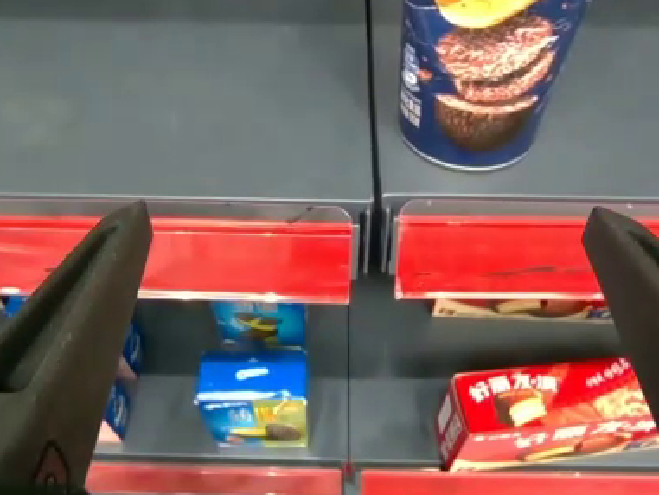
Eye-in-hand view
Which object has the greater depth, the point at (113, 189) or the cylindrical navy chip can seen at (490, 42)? point at (113, 189)
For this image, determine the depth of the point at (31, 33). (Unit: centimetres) 33
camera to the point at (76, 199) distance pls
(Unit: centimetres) 25
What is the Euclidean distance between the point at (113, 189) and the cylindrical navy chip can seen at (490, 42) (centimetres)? 17
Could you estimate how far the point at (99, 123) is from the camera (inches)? 11
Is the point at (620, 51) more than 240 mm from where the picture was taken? yes
